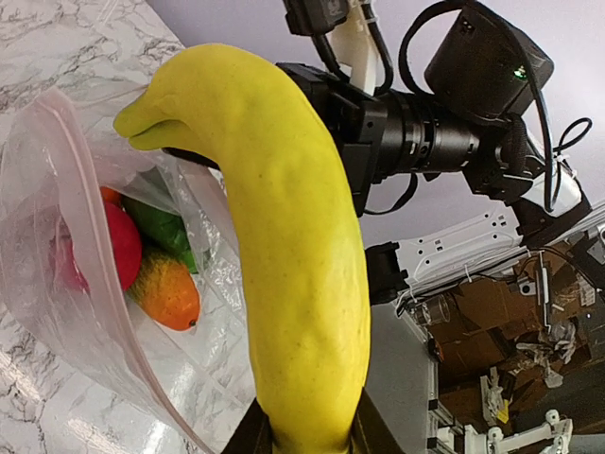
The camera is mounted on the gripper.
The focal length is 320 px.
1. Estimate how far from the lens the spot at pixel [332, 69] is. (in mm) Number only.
159
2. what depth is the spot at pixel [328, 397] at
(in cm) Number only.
6.5
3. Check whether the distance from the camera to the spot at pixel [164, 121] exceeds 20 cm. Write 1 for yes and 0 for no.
0
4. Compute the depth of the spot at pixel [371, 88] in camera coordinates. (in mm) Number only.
150
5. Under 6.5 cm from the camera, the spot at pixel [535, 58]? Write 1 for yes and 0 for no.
0
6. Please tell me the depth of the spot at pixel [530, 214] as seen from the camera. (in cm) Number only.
37.4
